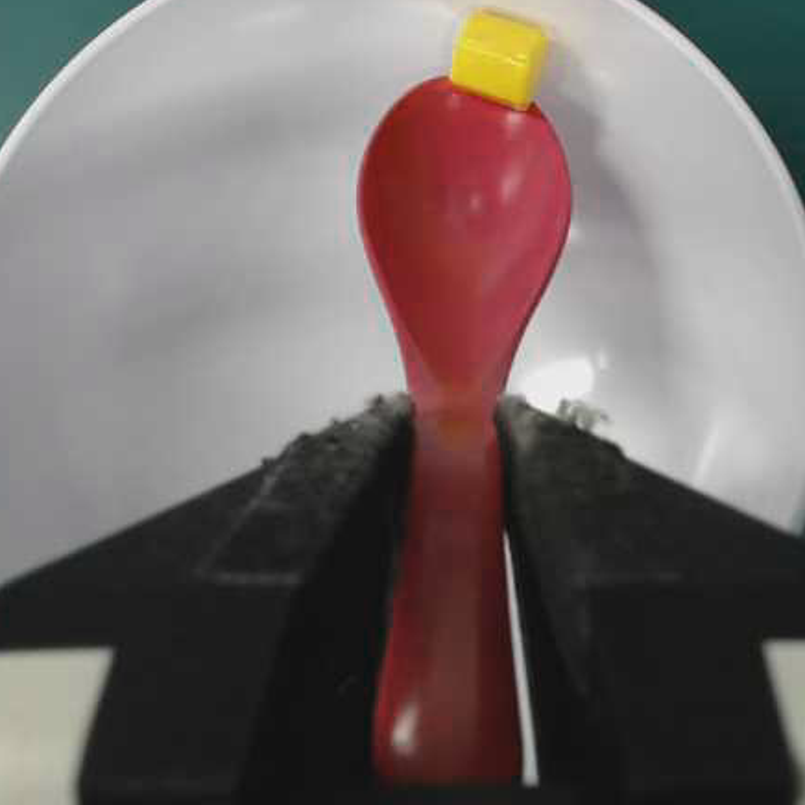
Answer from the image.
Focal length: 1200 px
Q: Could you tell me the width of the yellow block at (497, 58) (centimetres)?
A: Approx. 1.5 cm
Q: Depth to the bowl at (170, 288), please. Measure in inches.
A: Approx. 9.5 in
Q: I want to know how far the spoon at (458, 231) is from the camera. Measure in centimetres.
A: Approx. 19.0 cm
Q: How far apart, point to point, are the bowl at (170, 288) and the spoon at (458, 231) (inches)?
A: Approx. 3.1 in
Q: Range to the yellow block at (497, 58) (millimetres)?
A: Approx. 197 mm
